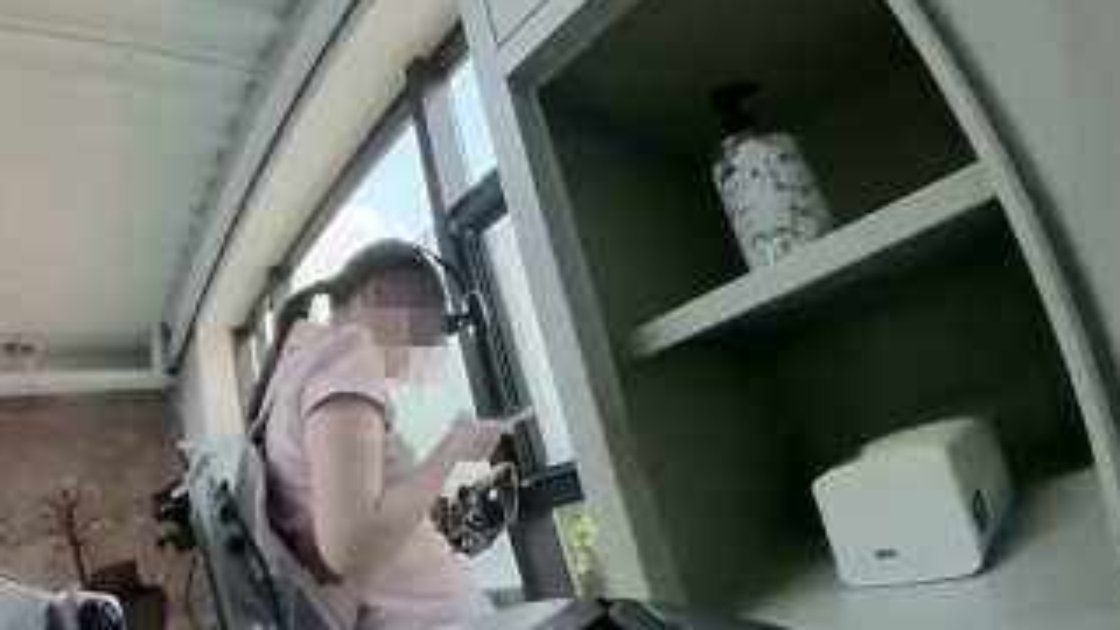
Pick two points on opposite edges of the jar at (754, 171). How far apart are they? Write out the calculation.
True size ~ 6.9 cm
Edges: (716, 188), (803, 150)
Apparent size = sqrt((803 - 716)**2 + (188 - 150)**2) = 95 px
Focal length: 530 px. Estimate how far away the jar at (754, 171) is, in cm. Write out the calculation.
Distance from the camera = focal length * true size / apparent size = 530 * 6.9 / 95 = 38.5 cm
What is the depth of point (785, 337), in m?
0.646
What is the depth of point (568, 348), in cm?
33.4
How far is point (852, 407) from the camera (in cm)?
59.7
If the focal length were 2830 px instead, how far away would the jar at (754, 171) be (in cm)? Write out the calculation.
Distance from the camera = focal length * true size / apparent size = 2830 * 6.9 / 95 = 205.5 cm
